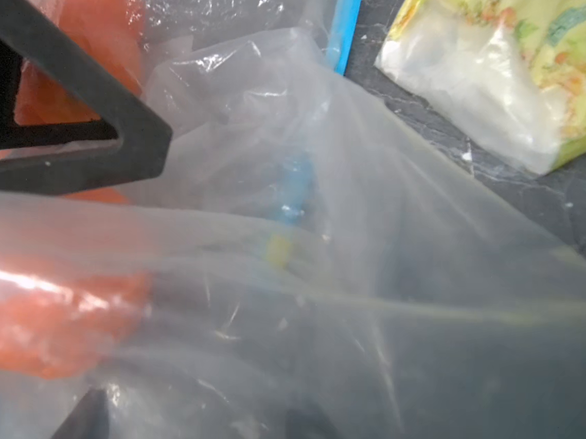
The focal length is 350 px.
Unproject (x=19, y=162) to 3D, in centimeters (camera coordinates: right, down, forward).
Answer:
(-6.6, -1.3, 7.0)

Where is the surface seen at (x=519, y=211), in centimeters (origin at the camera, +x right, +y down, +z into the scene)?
(8.4, -0.4, 16.1)

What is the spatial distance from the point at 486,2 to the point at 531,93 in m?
0.039

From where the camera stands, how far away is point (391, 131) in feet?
0.588

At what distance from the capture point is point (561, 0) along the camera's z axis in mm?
145

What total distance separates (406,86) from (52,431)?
209mm

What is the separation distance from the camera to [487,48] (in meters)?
0.146

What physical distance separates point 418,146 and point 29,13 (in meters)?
0.159

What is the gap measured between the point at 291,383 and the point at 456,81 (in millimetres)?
130

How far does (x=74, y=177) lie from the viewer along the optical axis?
3.14 inches

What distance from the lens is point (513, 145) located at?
146 millimetres

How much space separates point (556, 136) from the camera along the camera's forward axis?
0.141 m

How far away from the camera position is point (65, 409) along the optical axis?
13.4 cm

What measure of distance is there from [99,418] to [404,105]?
0.575 feet

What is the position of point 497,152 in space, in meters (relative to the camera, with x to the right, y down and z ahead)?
(0.074, -0.024, 0.156)

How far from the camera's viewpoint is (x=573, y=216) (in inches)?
6.18

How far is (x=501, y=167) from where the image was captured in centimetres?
16.8

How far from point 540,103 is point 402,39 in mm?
56
